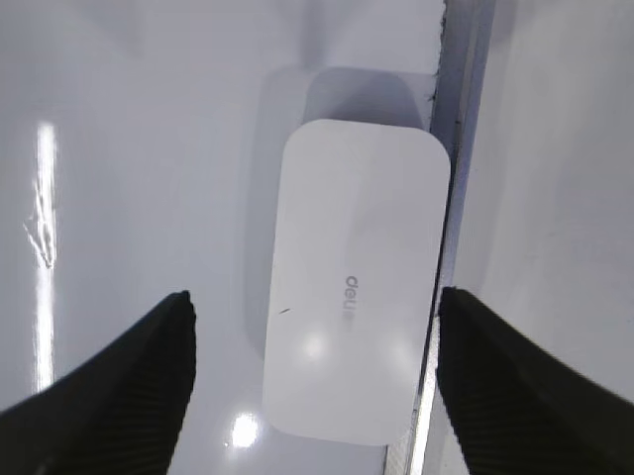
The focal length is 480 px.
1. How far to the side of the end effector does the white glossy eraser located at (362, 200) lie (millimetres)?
Right: 20 millimetres
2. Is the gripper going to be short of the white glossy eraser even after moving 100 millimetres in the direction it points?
No
